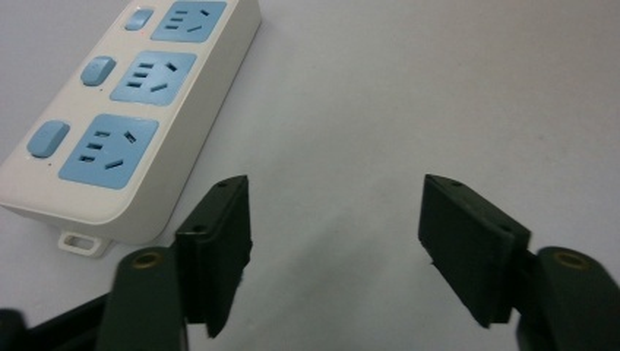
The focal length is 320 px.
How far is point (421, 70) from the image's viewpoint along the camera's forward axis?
17.6cm

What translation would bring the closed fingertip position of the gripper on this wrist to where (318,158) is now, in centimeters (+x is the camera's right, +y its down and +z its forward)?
(-0.6, -1.6, 4.2)

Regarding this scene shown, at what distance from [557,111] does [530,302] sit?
0.131 meters

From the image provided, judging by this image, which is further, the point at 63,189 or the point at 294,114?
the point at 294,114

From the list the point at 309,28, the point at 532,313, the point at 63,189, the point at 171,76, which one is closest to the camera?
the point at 532,313

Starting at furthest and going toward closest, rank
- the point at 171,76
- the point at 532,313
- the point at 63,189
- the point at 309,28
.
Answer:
the point at 309,28, the point at 171,76, the point at 63,189, the point at 532,313

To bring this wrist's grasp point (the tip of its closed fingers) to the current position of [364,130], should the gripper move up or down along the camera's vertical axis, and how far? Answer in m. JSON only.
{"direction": "up", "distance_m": 0.030}

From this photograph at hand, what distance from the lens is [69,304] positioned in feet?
0.439

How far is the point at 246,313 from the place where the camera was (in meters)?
0.124

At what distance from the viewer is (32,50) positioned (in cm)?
22.8

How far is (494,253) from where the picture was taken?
68 mm

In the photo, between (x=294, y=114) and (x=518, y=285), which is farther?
(x=294, y=114)

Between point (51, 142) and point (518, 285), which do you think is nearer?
point (518, 285)

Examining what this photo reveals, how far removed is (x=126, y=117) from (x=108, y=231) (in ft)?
0.169

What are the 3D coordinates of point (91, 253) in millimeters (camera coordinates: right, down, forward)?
(-96, 34, 138)

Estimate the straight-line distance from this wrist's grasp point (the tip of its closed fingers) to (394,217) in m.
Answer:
0.037

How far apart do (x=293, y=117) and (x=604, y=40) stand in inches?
6.89

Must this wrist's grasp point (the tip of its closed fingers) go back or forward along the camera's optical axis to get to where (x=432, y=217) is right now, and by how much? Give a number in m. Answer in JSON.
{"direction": "back", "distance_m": 0.021}

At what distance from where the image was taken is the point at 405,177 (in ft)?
0.477

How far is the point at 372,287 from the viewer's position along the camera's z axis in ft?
0.406

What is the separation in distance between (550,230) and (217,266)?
0.428 feet

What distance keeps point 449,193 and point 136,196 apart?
0.112 meters

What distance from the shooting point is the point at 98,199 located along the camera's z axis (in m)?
0.122

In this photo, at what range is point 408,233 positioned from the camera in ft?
0.436

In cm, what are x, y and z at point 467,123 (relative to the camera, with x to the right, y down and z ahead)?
(7.7, -2.6, 15.6)

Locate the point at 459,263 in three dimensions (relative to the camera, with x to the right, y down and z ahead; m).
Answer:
(0.038, 0.022, 0.080)

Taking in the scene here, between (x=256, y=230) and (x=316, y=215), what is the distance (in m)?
0.027
